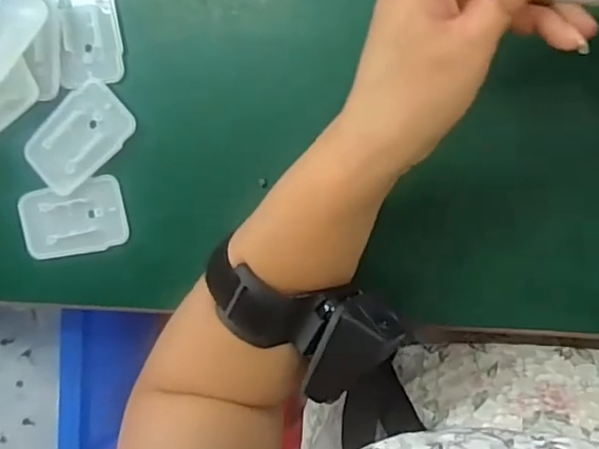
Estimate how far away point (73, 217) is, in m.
0.375
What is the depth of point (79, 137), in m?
0.369
